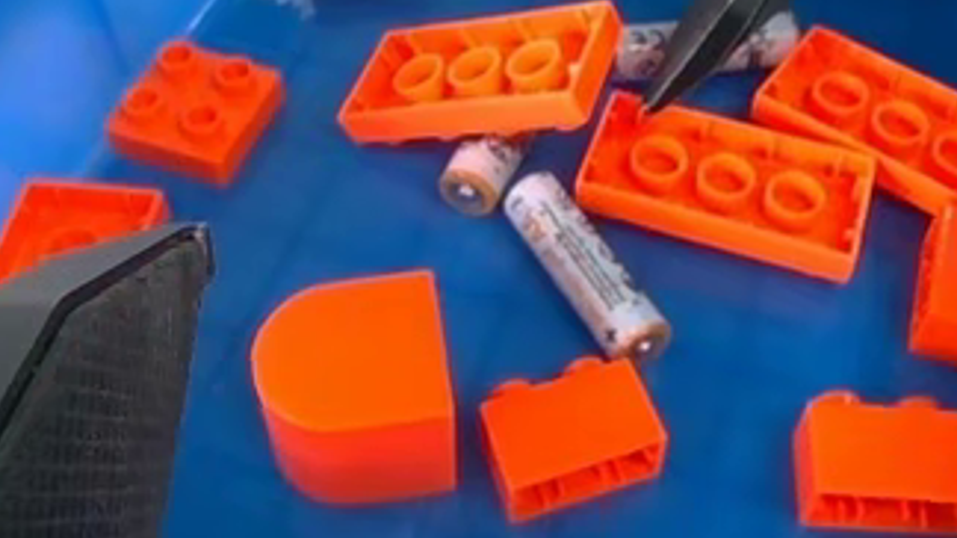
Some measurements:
Q1. Listing the slim grey battery @ (586, 273) and the orange brick @ (199, 110) by position from left to right, someone accidentally reversed the order. Which ended up first, the slim grey battery @ (586, 273) or the orange brick @ (199, 110)?
A1. the slim grey battery

Q2. If I tell you to grab whichever is farther right in the image, which do you take, the slim grey battery @ (586, 273) or the orange brick @ (199, 110)?
A2. the slim grey battery

